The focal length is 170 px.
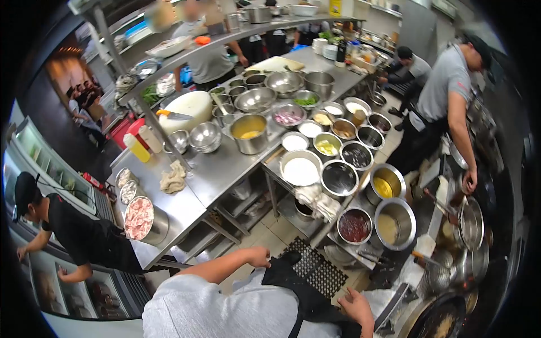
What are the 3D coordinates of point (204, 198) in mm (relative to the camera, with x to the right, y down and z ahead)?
(-287, 100, 709)

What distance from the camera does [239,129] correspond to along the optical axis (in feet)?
2.638

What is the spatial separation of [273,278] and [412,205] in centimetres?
111.0

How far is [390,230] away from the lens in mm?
823

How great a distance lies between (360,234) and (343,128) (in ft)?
1.894

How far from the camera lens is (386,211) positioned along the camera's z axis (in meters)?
0.888

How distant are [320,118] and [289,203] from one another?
655 millimetres

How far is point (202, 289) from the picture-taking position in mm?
188

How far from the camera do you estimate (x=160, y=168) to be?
81.1 centimetres

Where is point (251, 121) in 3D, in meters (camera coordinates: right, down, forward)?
(-0.088, -0.249, 0.761)

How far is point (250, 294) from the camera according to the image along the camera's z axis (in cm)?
22.2

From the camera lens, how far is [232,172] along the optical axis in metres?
0.791

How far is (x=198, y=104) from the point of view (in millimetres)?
931

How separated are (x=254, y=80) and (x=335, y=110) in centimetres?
53.5

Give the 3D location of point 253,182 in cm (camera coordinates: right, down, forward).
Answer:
(-10.8, 4.2, 105.9)

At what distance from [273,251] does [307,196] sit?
86.5 cm

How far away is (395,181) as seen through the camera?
35.99 inches
